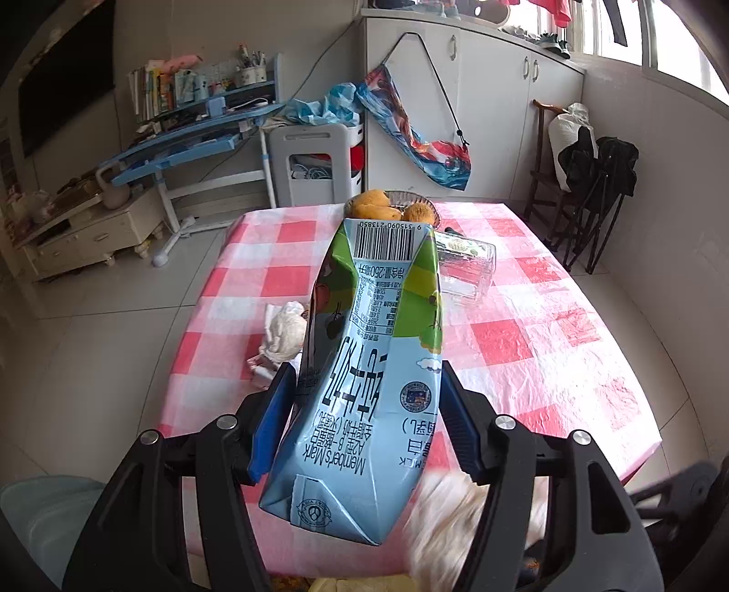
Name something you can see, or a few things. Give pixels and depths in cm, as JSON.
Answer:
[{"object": "pink checked table", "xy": [547, 328], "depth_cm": 27.1}, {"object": "small crumpled tissue", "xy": [285, 333], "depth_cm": 23.6}]

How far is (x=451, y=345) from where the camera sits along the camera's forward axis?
10.35 inches

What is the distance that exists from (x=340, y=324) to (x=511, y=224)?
0.450 m

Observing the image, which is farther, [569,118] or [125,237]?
[125,237]

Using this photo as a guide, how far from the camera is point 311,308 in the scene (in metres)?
0.117

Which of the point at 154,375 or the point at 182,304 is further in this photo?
the point at 182,304

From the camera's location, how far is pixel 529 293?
31.4 centimetres

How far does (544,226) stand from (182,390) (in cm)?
165.2

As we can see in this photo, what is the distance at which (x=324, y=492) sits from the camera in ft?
0.219

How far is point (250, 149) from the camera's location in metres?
1.207

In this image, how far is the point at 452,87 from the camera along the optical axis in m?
0.932

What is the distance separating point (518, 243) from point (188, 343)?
1.565 feet

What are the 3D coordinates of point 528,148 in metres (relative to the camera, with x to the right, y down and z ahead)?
(0.872, -0.781, 1.145)

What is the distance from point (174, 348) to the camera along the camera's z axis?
77.7 cm

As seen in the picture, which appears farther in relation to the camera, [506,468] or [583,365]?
[583,365]

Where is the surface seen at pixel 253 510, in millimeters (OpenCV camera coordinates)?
(-79, 154, 147)

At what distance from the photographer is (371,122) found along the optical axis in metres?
1.036

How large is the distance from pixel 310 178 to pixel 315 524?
1279 millimetres
